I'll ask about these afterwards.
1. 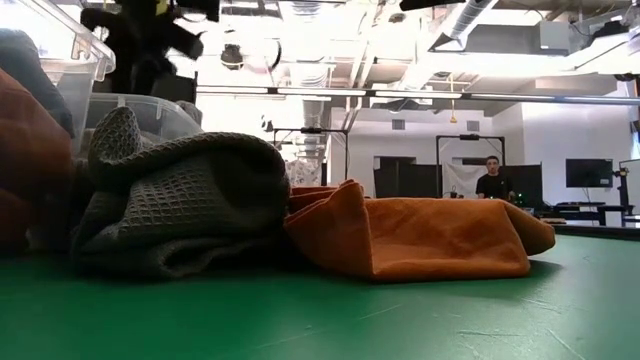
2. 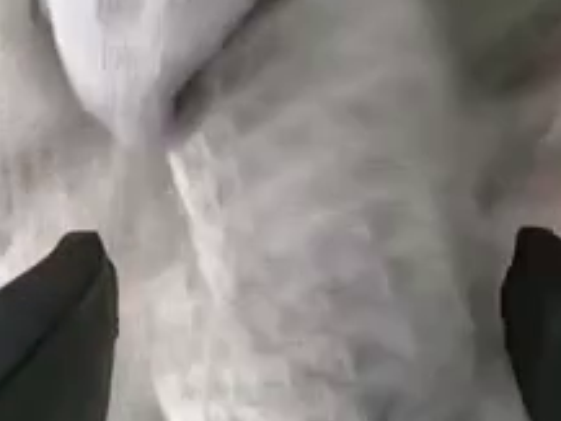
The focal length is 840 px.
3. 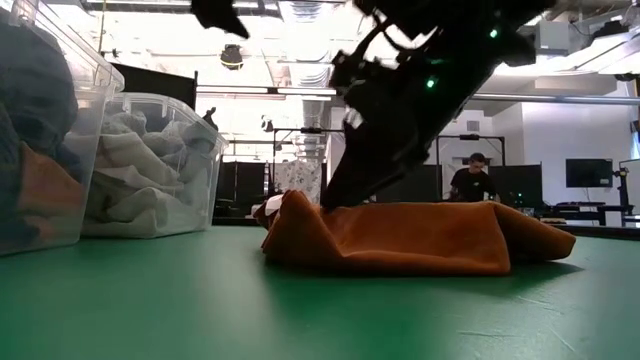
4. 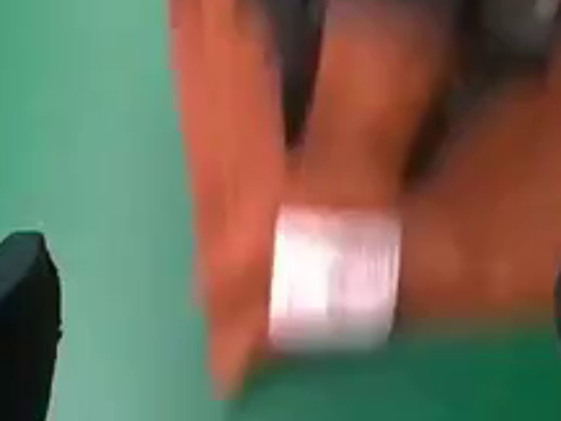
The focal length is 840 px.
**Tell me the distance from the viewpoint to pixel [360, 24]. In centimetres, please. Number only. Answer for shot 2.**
11.1

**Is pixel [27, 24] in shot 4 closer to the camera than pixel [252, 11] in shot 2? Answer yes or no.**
No.

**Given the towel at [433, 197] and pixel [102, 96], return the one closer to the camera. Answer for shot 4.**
towel at [433, 197]

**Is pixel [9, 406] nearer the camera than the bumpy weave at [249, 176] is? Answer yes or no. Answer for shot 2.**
Yes.

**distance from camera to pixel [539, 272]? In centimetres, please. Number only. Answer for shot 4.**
33.4

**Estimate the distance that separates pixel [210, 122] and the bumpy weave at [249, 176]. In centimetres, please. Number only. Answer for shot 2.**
0.9

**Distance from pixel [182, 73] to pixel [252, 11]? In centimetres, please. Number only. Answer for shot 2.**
1.3

